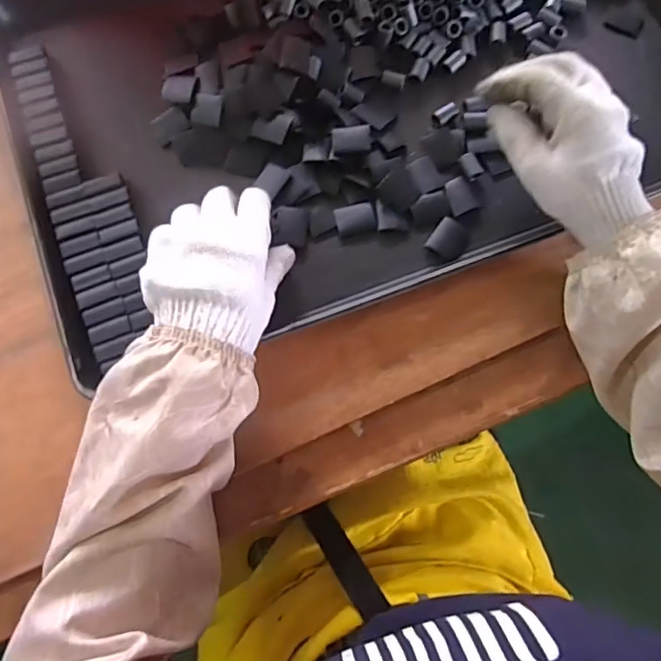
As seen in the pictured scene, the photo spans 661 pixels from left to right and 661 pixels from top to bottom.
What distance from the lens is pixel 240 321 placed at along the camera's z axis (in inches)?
12.97

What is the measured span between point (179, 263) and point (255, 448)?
145 mm

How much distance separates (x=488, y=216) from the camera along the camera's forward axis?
44.8 cm

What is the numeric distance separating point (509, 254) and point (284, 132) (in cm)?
20.7

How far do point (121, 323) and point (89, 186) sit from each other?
12.4 cm

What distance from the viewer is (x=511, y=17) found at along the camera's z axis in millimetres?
486

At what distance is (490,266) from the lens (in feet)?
1.41

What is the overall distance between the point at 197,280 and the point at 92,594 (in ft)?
0.61

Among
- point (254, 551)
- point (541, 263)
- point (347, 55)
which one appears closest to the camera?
point (541, 263)

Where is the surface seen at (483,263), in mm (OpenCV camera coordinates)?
(121, -54, 430)

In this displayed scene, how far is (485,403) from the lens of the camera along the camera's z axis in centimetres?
42.6

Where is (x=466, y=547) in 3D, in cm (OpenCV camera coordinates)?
(11.4, 18.3, 46.8)

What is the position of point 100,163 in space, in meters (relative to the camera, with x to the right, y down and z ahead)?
(-0.196, -0.142, 0.437)

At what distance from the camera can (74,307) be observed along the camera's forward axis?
1.309 feet

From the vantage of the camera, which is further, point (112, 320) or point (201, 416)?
point (112, 320)

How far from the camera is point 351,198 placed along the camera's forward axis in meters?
0.44

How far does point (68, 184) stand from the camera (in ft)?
1.40

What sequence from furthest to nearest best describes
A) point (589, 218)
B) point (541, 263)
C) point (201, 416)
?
point (541, 263) → point (589, 218) → point (201, 416)

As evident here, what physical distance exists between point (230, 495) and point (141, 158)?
0.944 ft

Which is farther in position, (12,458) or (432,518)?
(432,518)

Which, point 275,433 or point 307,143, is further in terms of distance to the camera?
point 307,143

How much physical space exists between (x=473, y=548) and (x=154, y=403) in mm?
312

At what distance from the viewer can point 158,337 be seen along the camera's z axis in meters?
0.32
